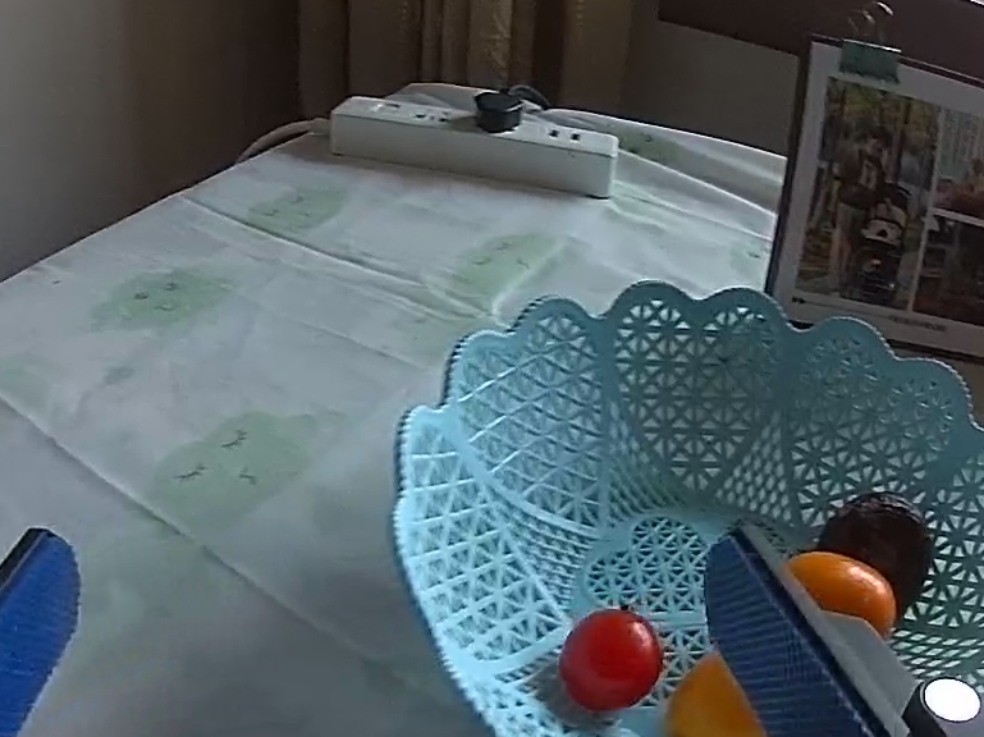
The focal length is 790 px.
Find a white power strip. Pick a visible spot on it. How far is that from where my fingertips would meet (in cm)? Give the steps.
Where the fingertips would meet: pixel (383, 522), depth ≈ 13.1 cm
White power strip: pixel (375, 128), depth ≈ 49.8 cm
Forward = object depth − fingertip depth = 49.8 − 13.1 = 36.7 cm
Right of the fingertips ≈ -0.6 cm
Down from the fingertips ≈ -15.7 cm
Total distance = √(forward² + right² + down²) = √(36.7² + (-0.6)² + (-15.7)²) = 39.9 cm
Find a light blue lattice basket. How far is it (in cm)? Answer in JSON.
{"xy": [581, 458], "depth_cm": 25.2}
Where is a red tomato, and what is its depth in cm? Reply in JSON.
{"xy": [609, 665], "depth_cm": 17.6}
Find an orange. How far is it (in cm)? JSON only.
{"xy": [715, 735], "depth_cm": 15.0}
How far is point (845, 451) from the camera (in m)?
0.25
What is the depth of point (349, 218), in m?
0.43
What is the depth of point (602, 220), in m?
0.44
